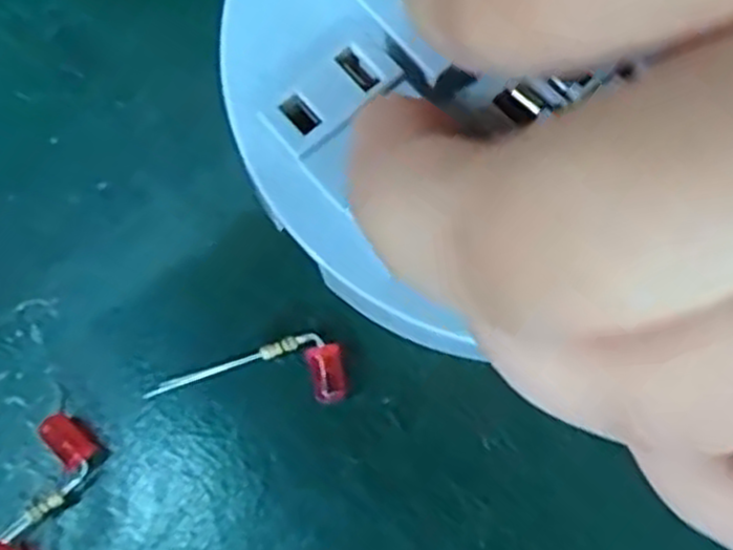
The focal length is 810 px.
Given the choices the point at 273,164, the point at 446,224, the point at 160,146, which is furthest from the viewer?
the point at 160,146

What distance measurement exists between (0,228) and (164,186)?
3.0 cm

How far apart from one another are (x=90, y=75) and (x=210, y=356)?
0.059 meters

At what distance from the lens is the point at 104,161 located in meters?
0.147

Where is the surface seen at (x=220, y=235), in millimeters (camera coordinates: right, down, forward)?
(-25, -7, 139)

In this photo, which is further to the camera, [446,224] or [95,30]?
[95,30]

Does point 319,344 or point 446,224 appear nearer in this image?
point 446,224

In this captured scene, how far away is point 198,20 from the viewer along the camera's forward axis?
0.151 m

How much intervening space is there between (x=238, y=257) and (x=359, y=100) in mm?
36

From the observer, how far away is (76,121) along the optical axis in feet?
0.491

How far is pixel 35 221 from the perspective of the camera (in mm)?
145

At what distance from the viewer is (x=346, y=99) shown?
0.390 feet

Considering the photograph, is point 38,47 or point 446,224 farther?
point 38,47

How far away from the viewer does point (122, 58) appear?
0.497ft

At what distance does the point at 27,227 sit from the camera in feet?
0.474

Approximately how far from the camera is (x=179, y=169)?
144mm

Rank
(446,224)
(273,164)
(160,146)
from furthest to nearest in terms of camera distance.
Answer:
(160,146) → (273,164) → (446,224)

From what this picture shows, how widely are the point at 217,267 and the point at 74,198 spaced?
0.100 ft

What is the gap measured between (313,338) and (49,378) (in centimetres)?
4.4

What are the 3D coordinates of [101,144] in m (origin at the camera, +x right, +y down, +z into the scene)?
(-0.048, -0.024, 0.148)

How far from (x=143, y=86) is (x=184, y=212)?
27 millimetres

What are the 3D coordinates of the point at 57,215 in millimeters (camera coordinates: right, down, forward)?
(-54, -10, 145)

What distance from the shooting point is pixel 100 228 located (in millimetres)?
143
